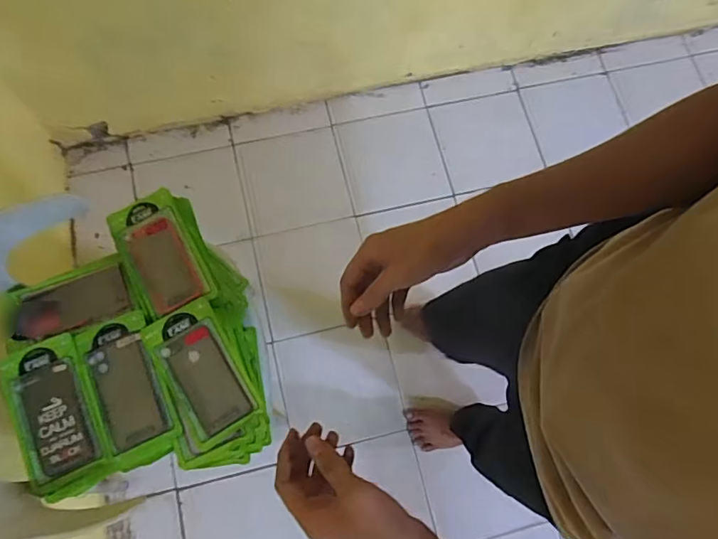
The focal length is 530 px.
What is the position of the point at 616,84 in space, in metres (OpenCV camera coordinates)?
(0.797, -0.573, 1.639)

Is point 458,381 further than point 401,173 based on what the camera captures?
No

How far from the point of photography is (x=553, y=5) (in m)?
1.429

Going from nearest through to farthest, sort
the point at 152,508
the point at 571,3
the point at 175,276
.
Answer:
1. the point at 175,276
2. the point at 152,508
3. the point at 571,3

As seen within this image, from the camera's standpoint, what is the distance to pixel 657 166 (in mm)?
423

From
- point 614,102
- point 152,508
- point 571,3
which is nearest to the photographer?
point 152,508

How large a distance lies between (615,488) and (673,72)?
170.2cm

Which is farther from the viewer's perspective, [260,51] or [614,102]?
[614,102]

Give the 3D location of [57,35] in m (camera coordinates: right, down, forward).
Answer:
(-0.605, -0.471, 1.065)

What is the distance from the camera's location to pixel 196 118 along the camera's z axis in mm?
1486

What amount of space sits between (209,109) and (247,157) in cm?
16.3

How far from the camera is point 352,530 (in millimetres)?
385

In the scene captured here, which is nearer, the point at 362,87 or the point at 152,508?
the point at 152,508

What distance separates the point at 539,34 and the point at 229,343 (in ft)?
4.194

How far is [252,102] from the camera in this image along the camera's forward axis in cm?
148.3

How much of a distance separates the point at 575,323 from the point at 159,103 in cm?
126.1

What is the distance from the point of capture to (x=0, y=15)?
986mm

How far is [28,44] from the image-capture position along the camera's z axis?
3.478ft

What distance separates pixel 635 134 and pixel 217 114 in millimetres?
1275

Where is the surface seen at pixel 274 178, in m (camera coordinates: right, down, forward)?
(-0.238, -0.258, 1.497)

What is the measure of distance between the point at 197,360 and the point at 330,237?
715mm

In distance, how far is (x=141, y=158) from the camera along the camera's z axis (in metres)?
1.483

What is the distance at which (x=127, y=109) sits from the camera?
135.1 cm
